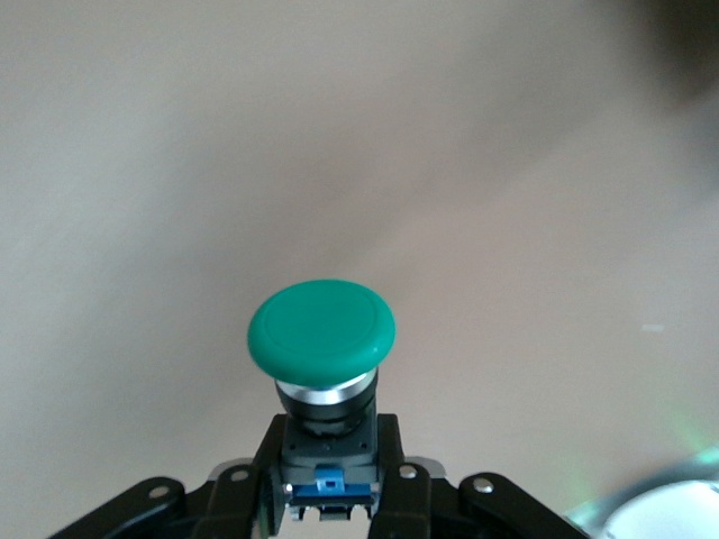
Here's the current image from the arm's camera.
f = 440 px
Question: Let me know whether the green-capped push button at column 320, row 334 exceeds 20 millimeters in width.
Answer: yes

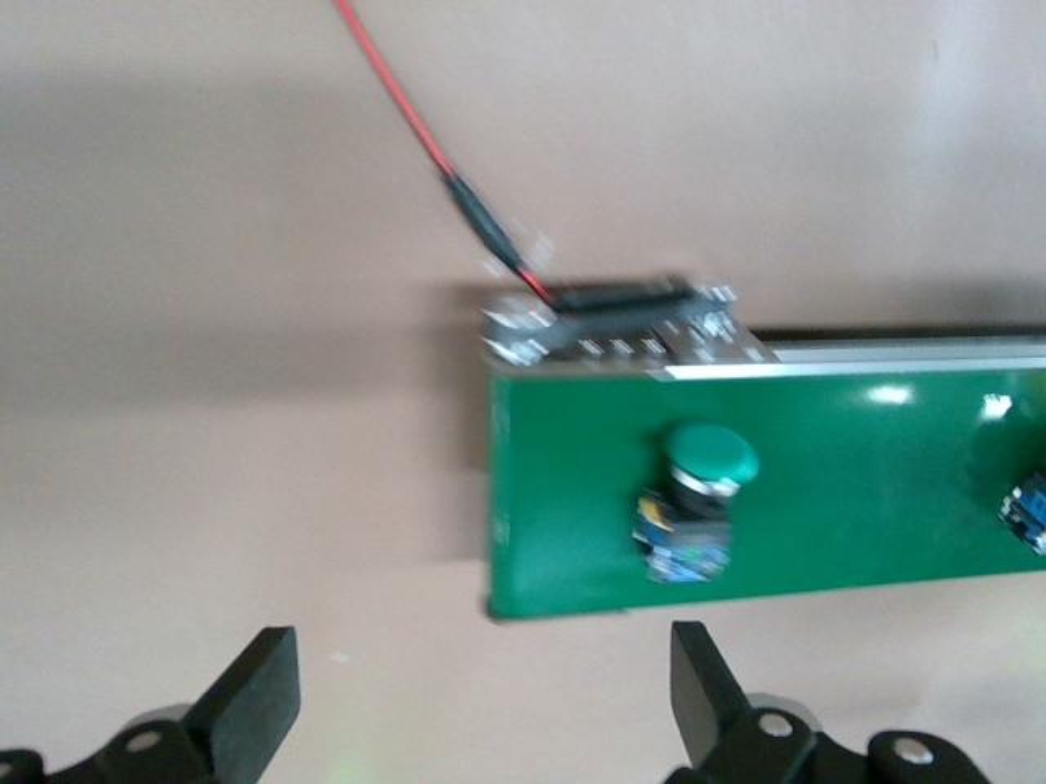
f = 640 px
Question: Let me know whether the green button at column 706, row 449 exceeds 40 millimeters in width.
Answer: no

